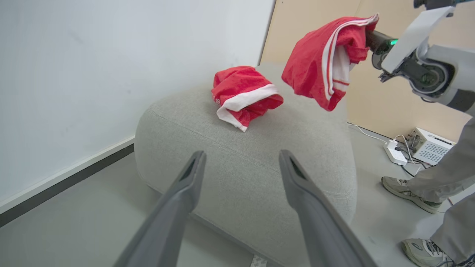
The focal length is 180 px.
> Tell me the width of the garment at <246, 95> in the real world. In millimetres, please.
135
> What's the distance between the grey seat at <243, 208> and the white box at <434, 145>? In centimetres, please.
152.3
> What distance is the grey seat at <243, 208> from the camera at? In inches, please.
15.4
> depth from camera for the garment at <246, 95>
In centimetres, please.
38.0
